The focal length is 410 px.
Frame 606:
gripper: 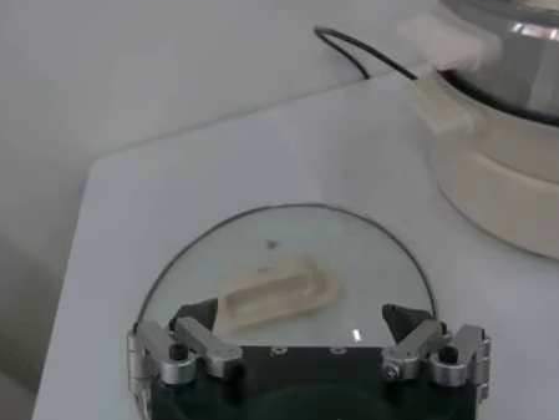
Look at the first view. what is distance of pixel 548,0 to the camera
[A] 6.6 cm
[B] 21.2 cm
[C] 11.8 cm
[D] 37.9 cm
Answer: D
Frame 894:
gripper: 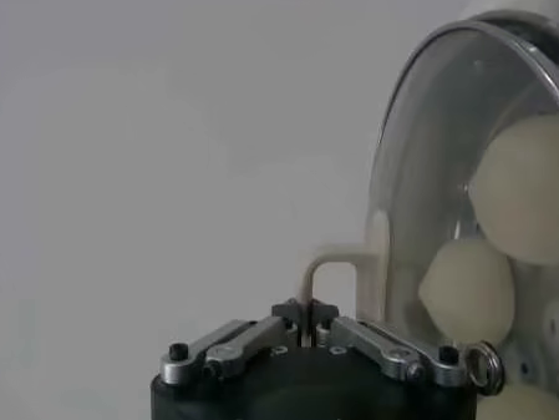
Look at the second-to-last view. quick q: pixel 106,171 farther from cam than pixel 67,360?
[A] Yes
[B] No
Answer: A
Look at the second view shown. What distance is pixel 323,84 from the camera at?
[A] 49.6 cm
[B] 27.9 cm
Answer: A
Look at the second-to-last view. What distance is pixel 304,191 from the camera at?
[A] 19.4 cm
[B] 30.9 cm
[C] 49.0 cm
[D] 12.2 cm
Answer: C
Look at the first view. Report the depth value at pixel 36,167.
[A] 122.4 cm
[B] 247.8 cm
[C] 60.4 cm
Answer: C
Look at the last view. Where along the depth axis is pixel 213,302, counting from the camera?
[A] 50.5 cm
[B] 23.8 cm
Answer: A
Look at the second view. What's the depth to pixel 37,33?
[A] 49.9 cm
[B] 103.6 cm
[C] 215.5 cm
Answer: A
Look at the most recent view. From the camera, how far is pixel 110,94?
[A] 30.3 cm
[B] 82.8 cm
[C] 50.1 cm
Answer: C
